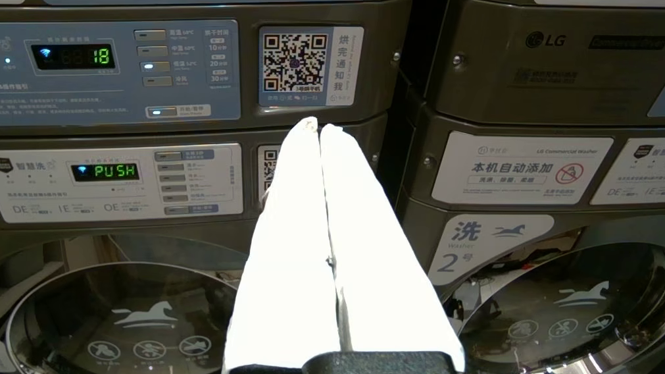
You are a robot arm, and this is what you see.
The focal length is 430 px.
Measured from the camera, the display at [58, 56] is 38.1 cm away.
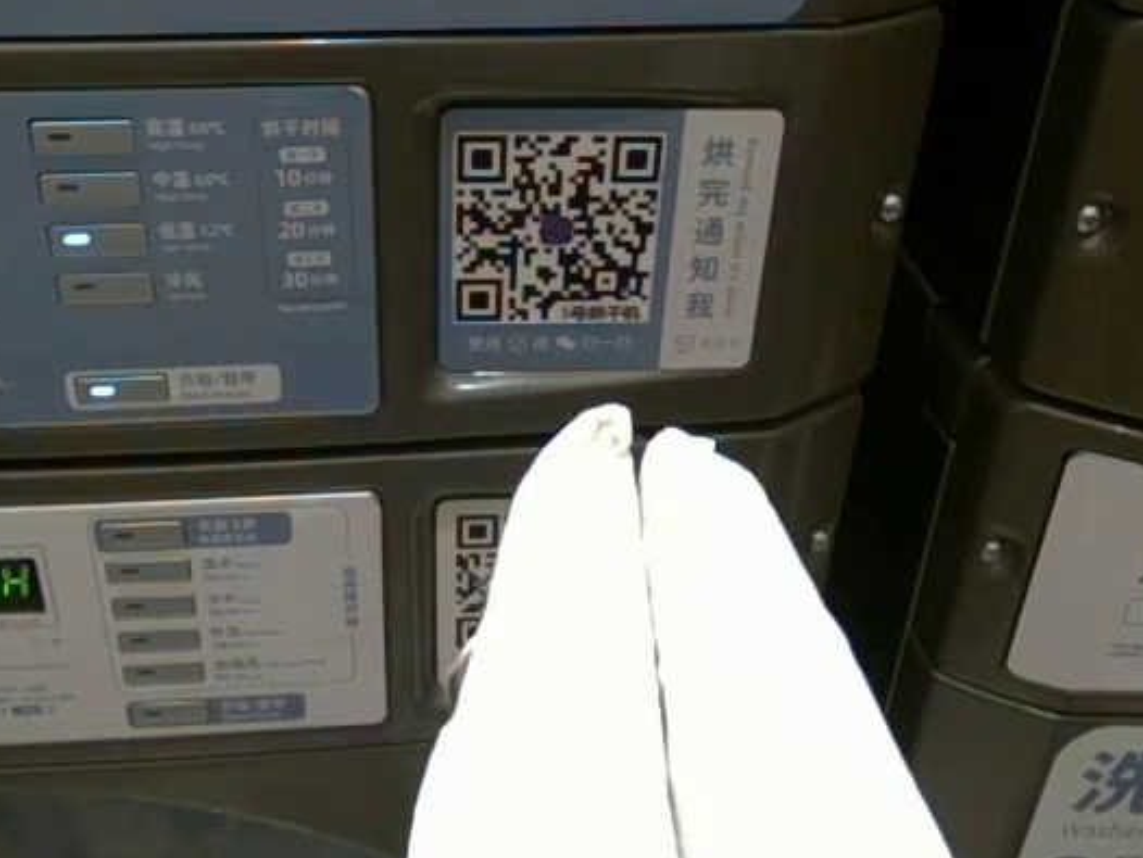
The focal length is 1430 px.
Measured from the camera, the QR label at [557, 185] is 41.1 cm away.
